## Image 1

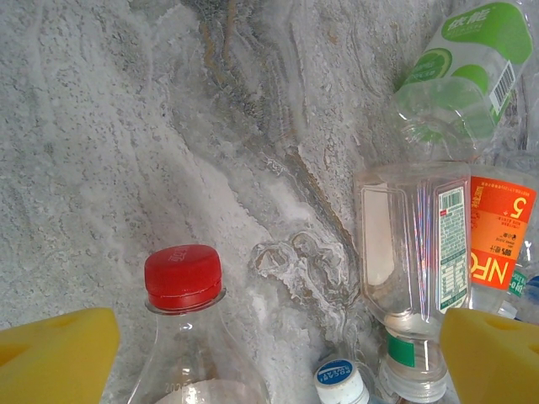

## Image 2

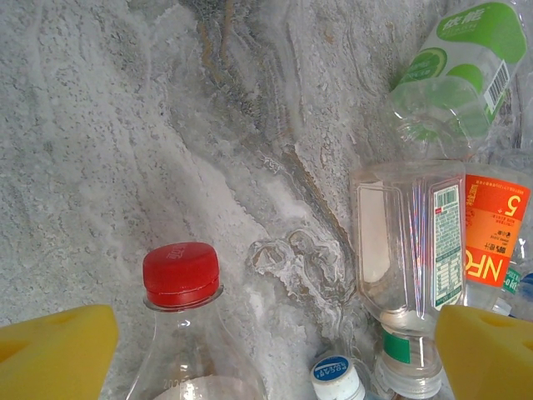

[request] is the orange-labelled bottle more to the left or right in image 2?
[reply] Right.
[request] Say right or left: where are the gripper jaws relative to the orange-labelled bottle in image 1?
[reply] Left.
